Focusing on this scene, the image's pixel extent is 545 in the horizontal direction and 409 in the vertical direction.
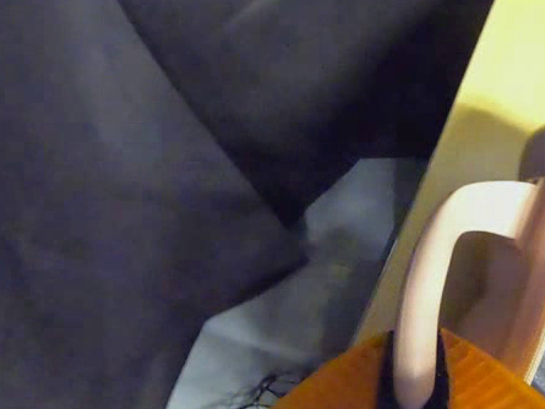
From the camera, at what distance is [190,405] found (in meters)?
0.745

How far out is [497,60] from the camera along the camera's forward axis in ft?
0.999

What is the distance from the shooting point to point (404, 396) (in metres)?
0.098

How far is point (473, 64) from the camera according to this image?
12.10 inches

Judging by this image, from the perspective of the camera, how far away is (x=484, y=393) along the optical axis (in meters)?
0.087

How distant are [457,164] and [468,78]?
99 millimetres

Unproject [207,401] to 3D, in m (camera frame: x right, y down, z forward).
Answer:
(-0.183, 0.466, 0.747)

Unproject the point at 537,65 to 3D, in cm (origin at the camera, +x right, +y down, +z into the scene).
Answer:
(24.7, -15.4, 29.7)

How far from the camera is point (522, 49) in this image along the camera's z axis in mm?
304

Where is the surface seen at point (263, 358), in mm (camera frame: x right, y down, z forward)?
(-44, 355, 770)

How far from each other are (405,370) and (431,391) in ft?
0.037

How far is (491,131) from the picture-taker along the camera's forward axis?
28.5 cm

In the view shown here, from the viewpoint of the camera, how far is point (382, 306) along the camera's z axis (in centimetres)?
24.1

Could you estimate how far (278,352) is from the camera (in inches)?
30.35
